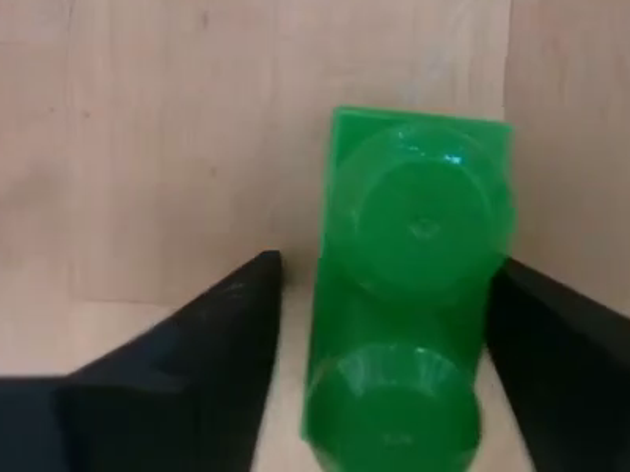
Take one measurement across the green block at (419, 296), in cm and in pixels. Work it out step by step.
Actual size ≈ 3.1 cm
Opposite edges: (316, 286), (486, 303)
Apparent size = √((486 − 316)² + (303 − 286)²) = 171 px
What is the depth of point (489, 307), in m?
0.101
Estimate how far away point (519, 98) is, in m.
0.100
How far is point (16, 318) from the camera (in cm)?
11.4
